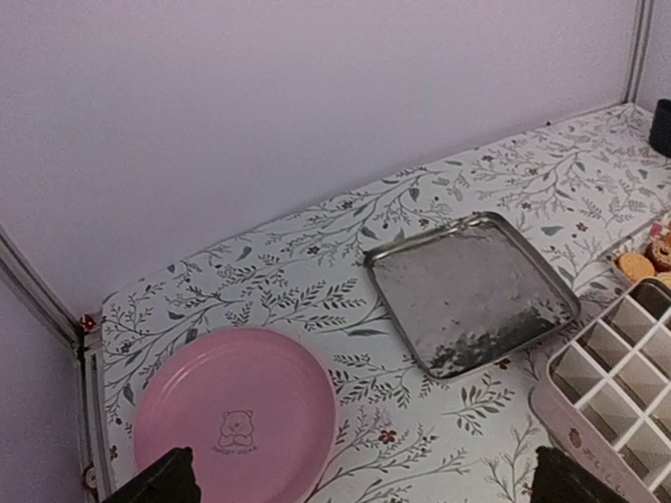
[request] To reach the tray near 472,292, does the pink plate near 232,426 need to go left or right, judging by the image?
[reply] right
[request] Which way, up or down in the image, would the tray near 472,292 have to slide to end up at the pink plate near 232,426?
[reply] down
